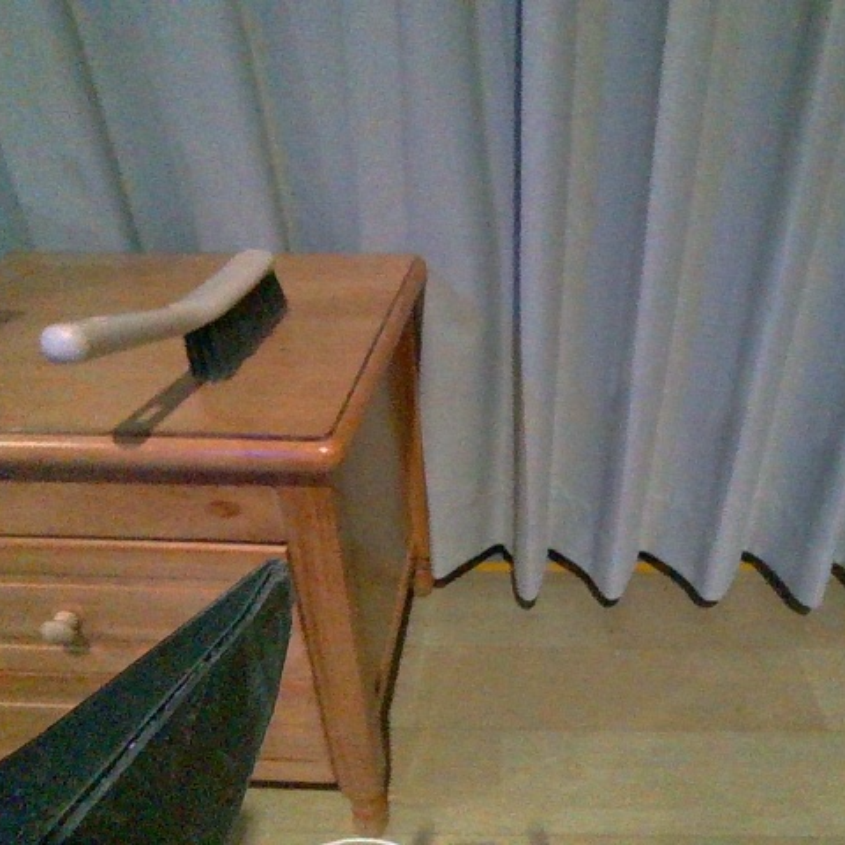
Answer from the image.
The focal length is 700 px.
### Measure the sideways offset of the brush handle from the jaws.
Maybe 254 mm left.

### Forward gap along the tool axis between gripper tips and the brush handle?
About 296 mm along the axis.

